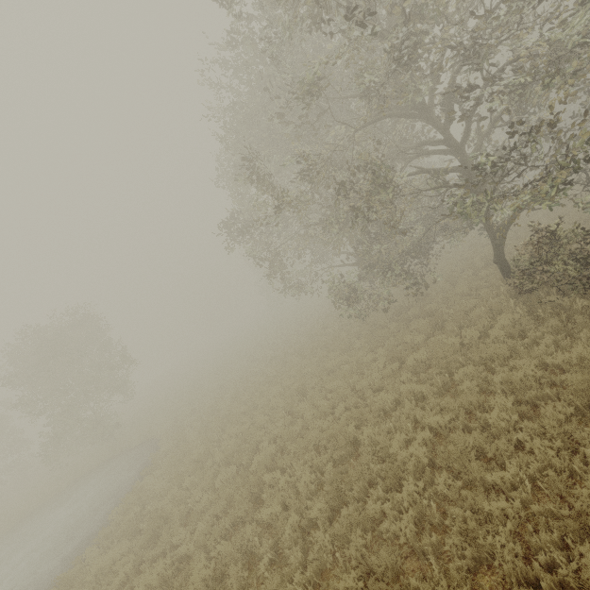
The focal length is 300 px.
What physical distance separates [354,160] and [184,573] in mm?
14946

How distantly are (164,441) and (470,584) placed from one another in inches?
676

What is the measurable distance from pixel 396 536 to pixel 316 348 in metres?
12.5

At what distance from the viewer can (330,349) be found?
53.1ft

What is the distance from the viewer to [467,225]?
47.1 ft

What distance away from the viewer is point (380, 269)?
54.6 ft

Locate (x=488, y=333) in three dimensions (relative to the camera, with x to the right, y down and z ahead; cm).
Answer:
(644, 130, 1008)

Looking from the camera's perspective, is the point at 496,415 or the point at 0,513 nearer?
the point at 496,415

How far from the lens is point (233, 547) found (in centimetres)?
711

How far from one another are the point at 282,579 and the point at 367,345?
956 centimetres

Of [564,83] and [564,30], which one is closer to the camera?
[564,83]

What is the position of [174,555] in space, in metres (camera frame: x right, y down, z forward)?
(-3.29, 7.09, 8.15)

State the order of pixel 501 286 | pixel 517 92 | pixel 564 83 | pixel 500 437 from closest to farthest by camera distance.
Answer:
pixel 500 437 → pixel 564 83 → pixel 517 92 → pixel 501 286

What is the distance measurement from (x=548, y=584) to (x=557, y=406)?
3066 mm

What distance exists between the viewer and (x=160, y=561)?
24.8 feet

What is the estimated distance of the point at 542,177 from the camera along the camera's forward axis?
7.39 m

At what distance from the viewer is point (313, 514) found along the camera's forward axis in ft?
21.7

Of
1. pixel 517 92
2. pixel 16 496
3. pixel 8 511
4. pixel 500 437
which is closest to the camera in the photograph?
pixel 500 437

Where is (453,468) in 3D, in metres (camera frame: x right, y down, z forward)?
(3.18, 3.49, 6.05)

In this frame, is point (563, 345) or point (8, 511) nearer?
point (563, 345)

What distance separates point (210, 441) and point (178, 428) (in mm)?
5613
